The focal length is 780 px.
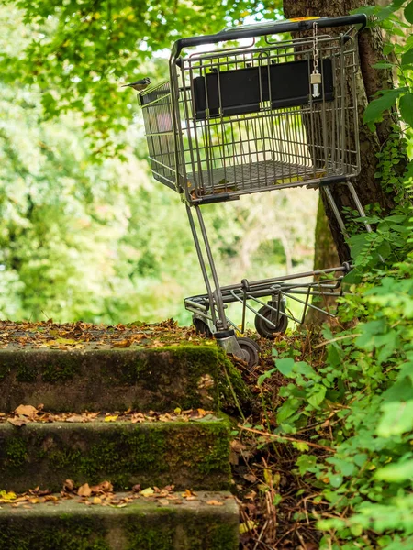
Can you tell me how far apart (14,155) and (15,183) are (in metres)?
0.64

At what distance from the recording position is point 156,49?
9.26 metres

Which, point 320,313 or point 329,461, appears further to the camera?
point 320,313

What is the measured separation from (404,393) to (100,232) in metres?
18.0

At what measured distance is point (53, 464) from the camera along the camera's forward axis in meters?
2.90

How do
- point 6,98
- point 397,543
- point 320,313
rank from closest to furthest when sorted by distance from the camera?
point 397,543
point 320,313
point 6,98

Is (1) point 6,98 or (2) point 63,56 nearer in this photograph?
(2) point 63,56

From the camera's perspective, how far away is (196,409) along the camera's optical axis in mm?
3119

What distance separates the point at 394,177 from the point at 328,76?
84 cm

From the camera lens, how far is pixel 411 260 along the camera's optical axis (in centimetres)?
279

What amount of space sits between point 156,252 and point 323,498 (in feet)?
65.9

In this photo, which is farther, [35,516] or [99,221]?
[99,221]

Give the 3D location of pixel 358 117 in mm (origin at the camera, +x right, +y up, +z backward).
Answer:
(888, 920, -4586)

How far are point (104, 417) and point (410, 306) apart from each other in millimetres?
1482

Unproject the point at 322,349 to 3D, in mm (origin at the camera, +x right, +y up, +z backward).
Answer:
(532, -343, -3596)

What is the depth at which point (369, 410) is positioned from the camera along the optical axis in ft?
8.30

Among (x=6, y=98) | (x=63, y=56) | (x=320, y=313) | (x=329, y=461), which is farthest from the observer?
(x=6, y=98)

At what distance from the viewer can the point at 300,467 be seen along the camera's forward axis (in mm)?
2699

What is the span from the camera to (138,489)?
9.40 feet

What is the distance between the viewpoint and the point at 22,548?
263 cm

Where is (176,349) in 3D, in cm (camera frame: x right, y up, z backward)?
(-12, -30, -312)

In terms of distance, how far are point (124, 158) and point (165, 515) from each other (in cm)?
889

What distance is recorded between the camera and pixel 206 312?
4.20 metres
